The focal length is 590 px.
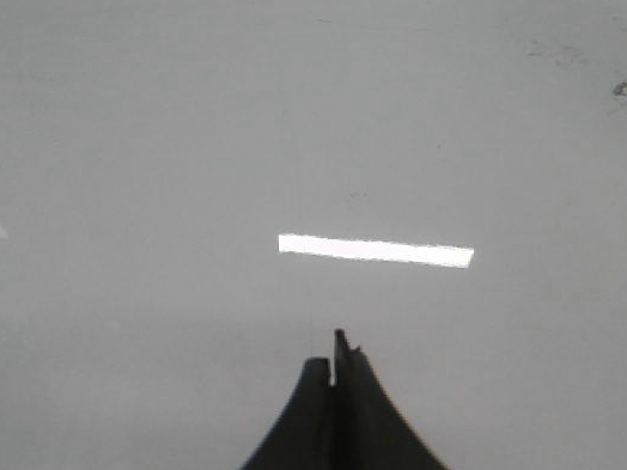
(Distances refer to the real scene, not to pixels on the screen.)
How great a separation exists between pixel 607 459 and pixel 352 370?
0.909 ft

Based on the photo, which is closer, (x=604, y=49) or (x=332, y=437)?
(x=332, y=437)

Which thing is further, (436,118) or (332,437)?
(436,118)

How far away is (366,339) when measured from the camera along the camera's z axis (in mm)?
325

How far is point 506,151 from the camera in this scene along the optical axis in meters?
0.331

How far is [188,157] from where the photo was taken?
335 mm

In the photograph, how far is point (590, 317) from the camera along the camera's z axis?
0.322 m

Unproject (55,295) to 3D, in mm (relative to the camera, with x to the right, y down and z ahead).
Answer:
(-142, 34, 331)

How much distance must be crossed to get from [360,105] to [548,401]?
0.635 ft

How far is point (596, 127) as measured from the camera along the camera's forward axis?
0.331 meters

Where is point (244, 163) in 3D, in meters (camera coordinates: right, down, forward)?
(-0.039, -0.041, 0.334)

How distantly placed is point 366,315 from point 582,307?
4.66 inches

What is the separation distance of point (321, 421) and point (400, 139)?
263mm

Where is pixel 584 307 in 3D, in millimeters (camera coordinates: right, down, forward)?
(149, 40, 323)

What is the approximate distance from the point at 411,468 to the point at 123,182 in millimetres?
292

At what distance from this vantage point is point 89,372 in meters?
0.327

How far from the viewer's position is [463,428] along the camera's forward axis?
0.320 meters

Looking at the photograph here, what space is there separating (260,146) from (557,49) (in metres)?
0.177

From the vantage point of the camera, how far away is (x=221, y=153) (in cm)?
33.5

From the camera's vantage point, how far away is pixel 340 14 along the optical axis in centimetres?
34.0
